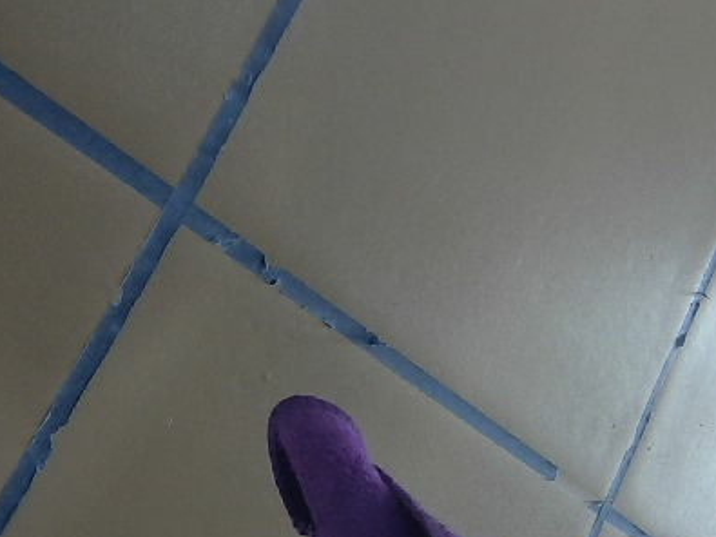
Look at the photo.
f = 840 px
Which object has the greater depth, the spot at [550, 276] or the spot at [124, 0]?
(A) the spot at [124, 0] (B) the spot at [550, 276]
B
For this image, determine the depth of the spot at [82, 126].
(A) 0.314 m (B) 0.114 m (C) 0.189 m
A
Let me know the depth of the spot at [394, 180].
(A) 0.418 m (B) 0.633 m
A
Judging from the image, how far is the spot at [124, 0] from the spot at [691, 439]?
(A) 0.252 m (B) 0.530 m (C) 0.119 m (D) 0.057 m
B
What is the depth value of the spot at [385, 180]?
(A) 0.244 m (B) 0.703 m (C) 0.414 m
C
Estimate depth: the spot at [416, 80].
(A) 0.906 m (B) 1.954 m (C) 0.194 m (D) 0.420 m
D
